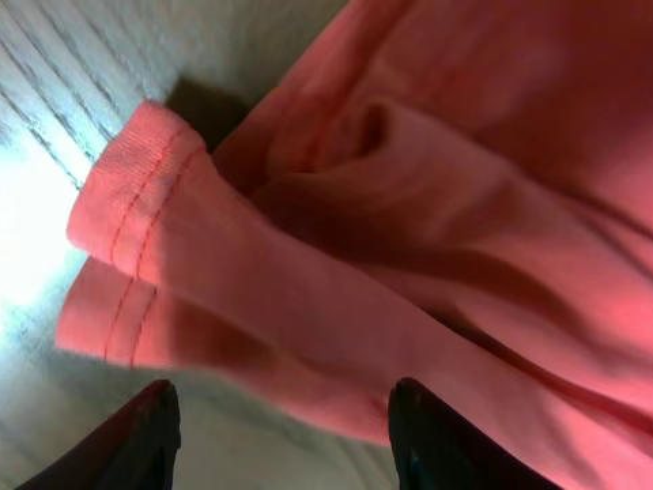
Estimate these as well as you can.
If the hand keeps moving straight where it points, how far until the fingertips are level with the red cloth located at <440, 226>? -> approx. 50 millimeters
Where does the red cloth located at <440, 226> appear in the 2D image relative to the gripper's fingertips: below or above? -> above
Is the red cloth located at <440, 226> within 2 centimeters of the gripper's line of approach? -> no
